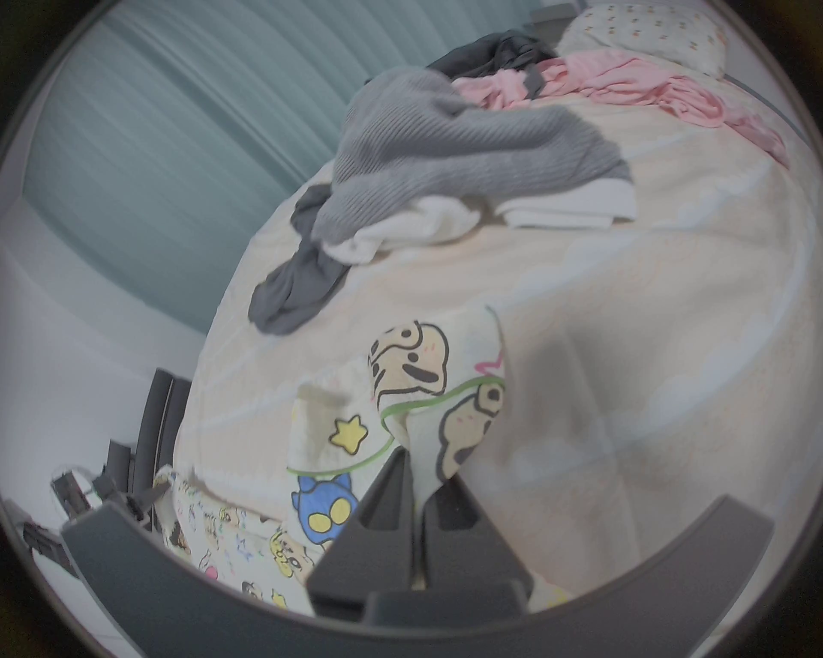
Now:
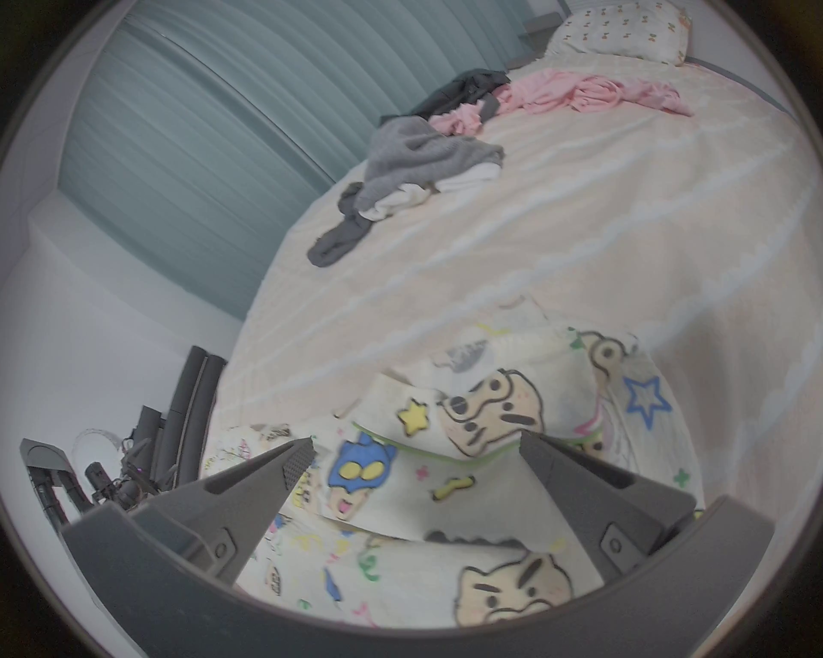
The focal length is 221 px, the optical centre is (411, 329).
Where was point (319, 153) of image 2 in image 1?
[289, 147]
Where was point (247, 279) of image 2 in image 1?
[212, 291]
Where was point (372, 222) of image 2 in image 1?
[347, 268]
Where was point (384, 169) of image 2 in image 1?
[374, 159]
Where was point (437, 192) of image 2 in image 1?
[501, 223]
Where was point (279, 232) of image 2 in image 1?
[244, 239]
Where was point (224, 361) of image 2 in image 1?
[192, 383]
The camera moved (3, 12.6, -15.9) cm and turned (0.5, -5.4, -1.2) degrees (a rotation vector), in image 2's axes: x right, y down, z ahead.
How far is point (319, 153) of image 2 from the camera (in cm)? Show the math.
Same point in image 1: (289, 147)
Lens distortion: too large to triangulate
Depth by eye ≈ 105.1 cm
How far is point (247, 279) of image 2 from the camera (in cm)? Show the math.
Same point in image 1: (212, 291)
Lens distortion: too large to triangulate
Depth by eye ≈ 165.1 cm
